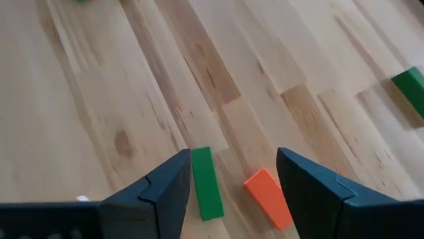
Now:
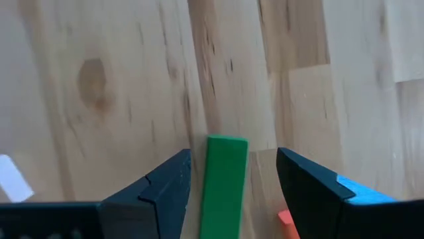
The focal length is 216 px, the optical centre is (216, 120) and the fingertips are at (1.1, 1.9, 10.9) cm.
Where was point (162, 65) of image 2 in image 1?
[156, 123]
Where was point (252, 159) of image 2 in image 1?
[217, 156]
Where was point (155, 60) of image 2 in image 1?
[151, 122]
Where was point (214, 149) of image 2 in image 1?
[194, 155]
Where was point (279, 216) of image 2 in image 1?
[244, 185]
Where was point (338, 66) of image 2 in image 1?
[246, 95]
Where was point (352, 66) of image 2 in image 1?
[253, 93]
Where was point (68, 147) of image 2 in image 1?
[115, 181]
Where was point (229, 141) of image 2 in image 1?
[200, 149]
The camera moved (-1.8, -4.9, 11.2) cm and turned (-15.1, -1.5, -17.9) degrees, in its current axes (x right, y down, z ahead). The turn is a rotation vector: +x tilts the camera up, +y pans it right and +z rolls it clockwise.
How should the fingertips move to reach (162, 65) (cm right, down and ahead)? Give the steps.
Same point in image 1: (156, 123)
Lens distortion: small
Corrected for the turn = (156, 123) rotated by (15.1, 1.5, 17.9) degrees = (171, 47)
Parallax in y = 47 - 65 = -18 px
Pixels from centre = 47 - 120 = -73 px
Depth = (focal length · move down - pixels from centre · move ahead) / parallax = (216 · (-4.9) - (-73) · 11.2) / (-18) = (-1058.4 - (-817.6)) / (-18) = -240.8 / (-18) = 13.4 cm
Right of the camera = (x - centre x) · depth / focal length = (162 - 216) · 13.4 / 216 = -3.4 cm
Down from the camera = (y - centre y) · depth / focal length = (65 - 120) · 13.4 / 216 = -3.4 cm
Offset = (right, down, depth) - fingertips = (-3.4, -3.4, 13.4) - (1.1, 1.9, 10.9) = (-4.5, -5.3, 2.5) cm
If I closed now, would that point be between the fingertips? no
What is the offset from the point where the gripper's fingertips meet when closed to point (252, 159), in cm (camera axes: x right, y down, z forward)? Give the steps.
Same point in image 1: (217, 156)
Lens distortion: small
Corrected for the turn = (217, 156) rotated by (15.1, 1.5, 17.9) degrees = (220, 99)
Parallax in y = 99 - 159 = -60 px
Pixels from centre = 99 - 120 = -21 px
Depth = (focal length · move down - pixels from centre · move ahead) / parallax = (216 · (-4.9) - (-21) · 11.2) / (-60) = (-1058.4 - (-235.2)) / (-60) = -823.2 / (-60) = 13.7 cm
Right of the camera = (x - centre x) · depth / focal length = (252 - 216) · 13.7 / 216 = 2.3 cm
Down from the camera = (y - centre y) · depth / focal length = (159 - 120) · 13.7 / 216 = 2.5 cm
Offset = (right, down, depth) - fingertips = (2.3, 2.5, 13.7) - (1.1, 1.9, 10.9) = (1.2, 0.6, 2.8) cm
If I closed now, would that point be between the fingertips? no
